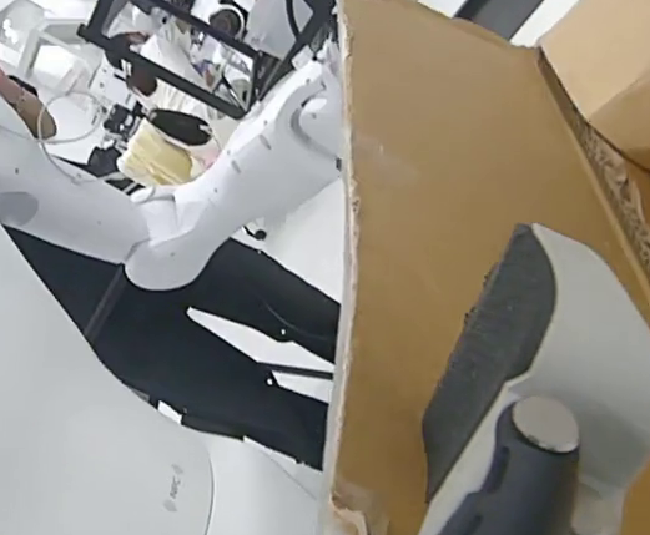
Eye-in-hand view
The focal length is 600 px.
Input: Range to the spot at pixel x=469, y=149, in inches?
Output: I'd say 9 in.
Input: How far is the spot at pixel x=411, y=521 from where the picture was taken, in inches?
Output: It's about 5 in away.
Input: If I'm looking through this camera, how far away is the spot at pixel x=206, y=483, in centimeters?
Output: Maybe 46 cm.
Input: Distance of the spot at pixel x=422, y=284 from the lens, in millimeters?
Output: Approximately 167 mm.
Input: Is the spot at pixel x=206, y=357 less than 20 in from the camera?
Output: no
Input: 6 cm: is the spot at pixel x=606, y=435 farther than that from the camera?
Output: yes
